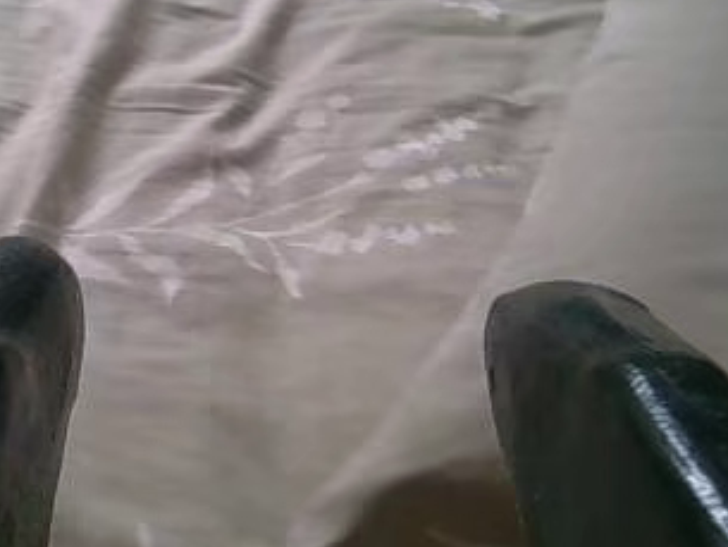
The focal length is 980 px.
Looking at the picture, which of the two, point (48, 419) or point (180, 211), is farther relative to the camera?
point (180, 211)

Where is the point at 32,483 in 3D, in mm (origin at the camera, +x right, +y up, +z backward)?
(-27, -17, -75)

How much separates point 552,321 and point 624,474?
0.021 meters

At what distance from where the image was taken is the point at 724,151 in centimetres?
33.2

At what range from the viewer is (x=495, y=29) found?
549 millimetres

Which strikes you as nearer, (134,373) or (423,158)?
(134,373)

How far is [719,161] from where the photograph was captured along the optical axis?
329 mm

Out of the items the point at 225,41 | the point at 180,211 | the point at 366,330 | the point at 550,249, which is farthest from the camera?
the point at 225,41

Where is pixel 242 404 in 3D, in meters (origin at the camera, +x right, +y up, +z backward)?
(-0.050, -0.053, -0.388)

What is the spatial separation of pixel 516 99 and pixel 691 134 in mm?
179

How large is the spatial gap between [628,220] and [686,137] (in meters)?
0.047

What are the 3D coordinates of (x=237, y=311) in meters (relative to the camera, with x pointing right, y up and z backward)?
(-0.057, -0.017, -0.420)

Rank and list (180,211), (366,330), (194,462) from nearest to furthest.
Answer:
1. (194,462)
2. (366,330)
3. (180,211)

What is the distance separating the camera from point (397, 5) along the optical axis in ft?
1.840

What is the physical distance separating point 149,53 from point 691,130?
306mm

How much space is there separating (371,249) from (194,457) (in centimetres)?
13.1

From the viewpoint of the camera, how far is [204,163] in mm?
478

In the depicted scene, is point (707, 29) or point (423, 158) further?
point (423, 158)

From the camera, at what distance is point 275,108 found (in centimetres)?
50.7

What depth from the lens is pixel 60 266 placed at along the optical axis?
92 millimetres

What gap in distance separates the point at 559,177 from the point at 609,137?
23 millimetres

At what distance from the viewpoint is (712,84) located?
1.182 feet

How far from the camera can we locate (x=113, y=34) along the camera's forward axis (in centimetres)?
53.8
